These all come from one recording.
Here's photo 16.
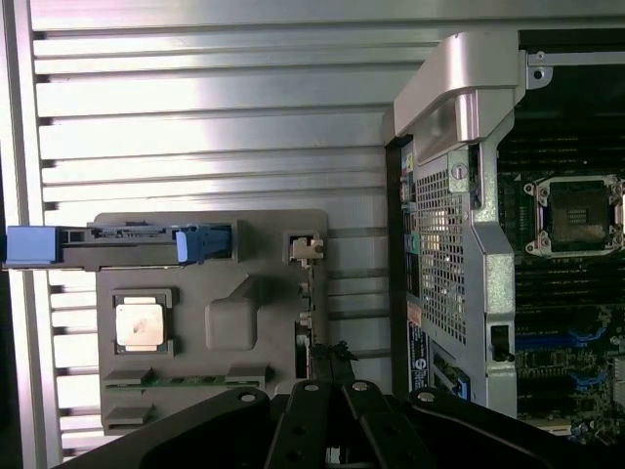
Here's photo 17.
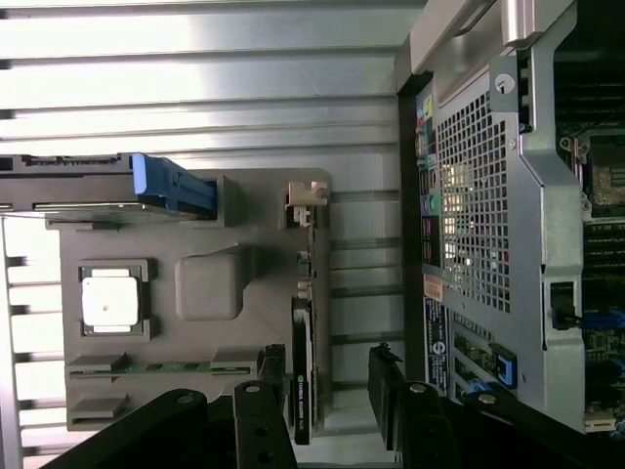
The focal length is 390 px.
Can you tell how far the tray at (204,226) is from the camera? 275 millimeters
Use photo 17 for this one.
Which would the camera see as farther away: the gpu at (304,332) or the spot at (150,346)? the spot at (150,346)
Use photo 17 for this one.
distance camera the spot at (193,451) 96 millimeters
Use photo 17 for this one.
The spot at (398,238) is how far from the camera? 323 millimeters
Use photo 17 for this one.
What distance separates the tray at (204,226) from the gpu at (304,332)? 105 millimeters
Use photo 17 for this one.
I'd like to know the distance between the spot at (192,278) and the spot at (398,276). 198 millimeters
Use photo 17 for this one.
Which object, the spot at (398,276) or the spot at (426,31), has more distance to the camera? the spot at (398,276)
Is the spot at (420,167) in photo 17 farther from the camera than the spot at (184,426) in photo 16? yes
